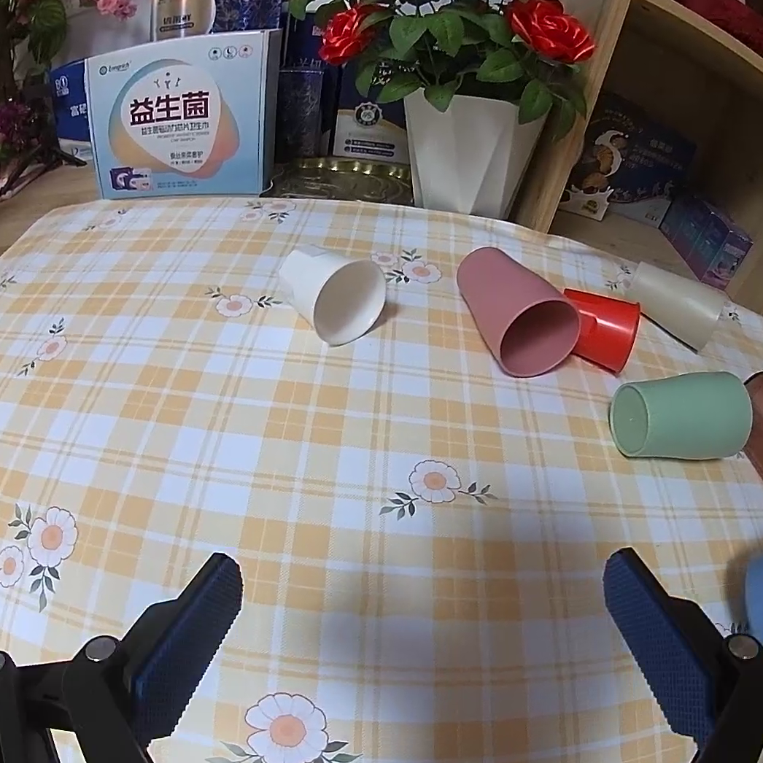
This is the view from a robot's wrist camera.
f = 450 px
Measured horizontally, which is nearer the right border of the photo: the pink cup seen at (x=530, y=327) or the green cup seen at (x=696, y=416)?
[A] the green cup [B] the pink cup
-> A
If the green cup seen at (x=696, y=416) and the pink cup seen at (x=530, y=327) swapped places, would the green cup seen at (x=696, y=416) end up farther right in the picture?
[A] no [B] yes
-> A
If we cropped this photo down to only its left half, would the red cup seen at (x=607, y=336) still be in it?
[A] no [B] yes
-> A
